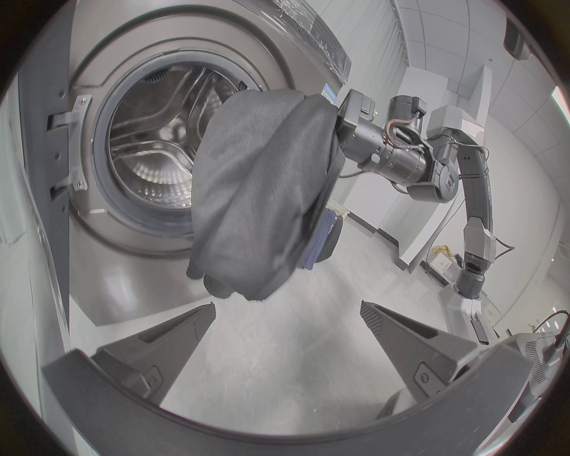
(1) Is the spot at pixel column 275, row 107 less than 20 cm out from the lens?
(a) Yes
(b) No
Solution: a
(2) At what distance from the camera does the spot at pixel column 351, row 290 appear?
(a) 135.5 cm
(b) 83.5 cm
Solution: b
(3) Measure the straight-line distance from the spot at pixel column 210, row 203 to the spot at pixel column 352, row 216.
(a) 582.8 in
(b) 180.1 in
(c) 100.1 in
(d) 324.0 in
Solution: c
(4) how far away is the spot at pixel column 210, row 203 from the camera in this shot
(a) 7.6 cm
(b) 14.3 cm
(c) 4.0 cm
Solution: b
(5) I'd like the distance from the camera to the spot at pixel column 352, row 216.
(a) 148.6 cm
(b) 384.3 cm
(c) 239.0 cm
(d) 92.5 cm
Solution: c
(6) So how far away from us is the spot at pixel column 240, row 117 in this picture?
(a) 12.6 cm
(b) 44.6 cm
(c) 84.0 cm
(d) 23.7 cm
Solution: a
